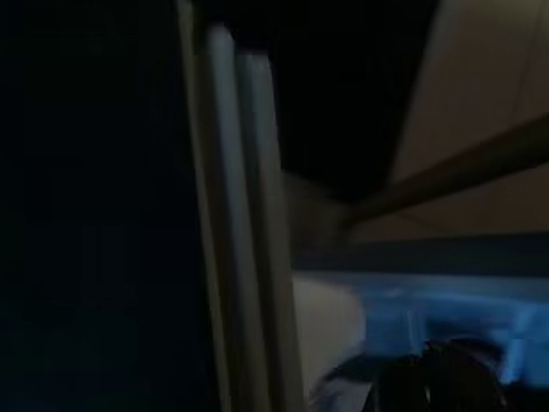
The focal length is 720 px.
### Depth estimate for the spot at (373,219), please. I need it in m.
Close to 0.891 metres.

### Tell me the distance between the camera and the spot at (382,196). I need it in m.
Close to 0.857 metres.

### Tell me if the spot at (265,373) is beyond 0.04 metres from the camera. Write 1 for yes and 0 for no.
1

### From this vantage point, how far off is the spot at (279,372) in m?
That's 0.082 metres.

### camera to the spot at (71,20) distance pls
I need it in m.
The spot at (71,20) sits about 0.076 metres away.

